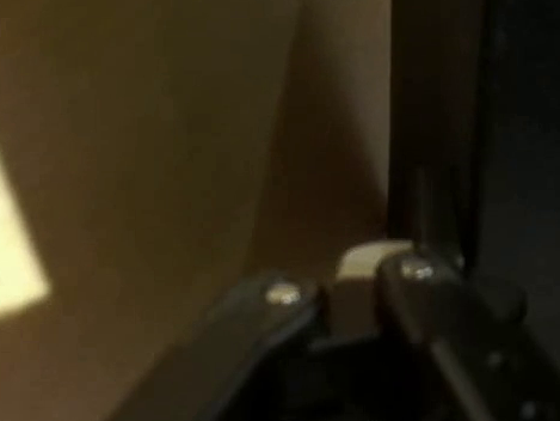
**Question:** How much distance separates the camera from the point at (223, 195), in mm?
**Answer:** Approx. 237 mm

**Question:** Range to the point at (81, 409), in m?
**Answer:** Approx. 0.211 m

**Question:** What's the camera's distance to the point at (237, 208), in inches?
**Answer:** Approx. 9.5 in

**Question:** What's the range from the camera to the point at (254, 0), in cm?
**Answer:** Approx. 23.4 cm

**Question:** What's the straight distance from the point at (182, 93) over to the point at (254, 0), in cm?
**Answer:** Approx. 3.5 cm

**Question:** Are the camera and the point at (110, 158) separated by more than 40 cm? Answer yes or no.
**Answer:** No

